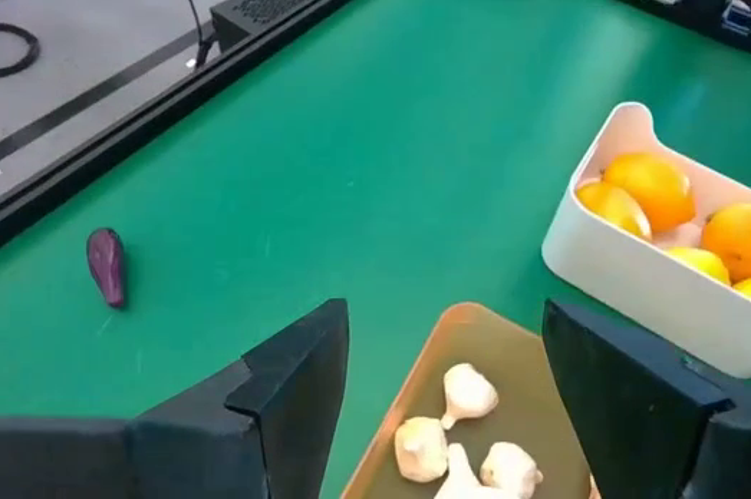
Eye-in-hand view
### What two moves in the plane perpendicular to the gripper's axis would put the TCP in line with the whitish garlic bulb located at (420,440)?
Left by 0.1 cm, down by 13.8 cm

### Estimate how far the small purple vegetable located at (104,243) sits to the left or right of the gripper tips.
Left by 21.5 cm

### What is the remaining forward travel for the fingers to reach the whitish garlic bulb located at (420,440)?
11.3 cm

